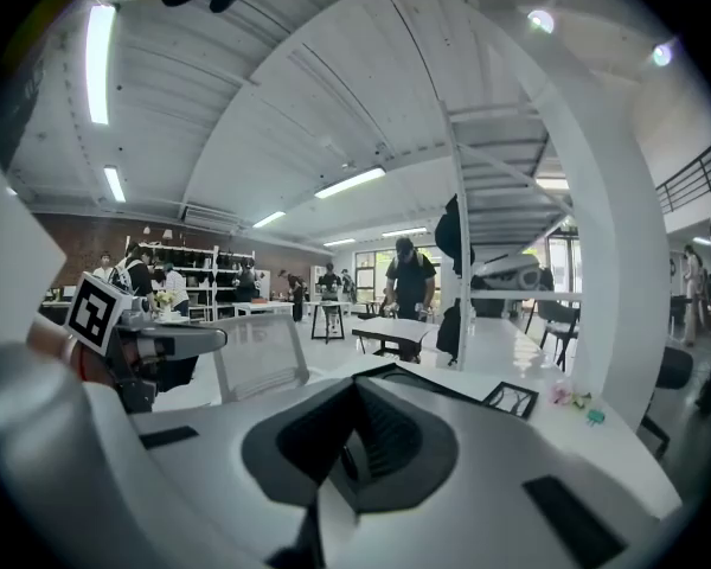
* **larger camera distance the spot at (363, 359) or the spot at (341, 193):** the spot at (341, 193)
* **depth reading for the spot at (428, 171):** 2.46 metres
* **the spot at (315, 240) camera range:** 5.22 metres
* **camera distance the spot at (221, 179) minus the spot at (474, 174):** 1.43 metres
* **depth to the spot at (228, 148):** 1.81 metres
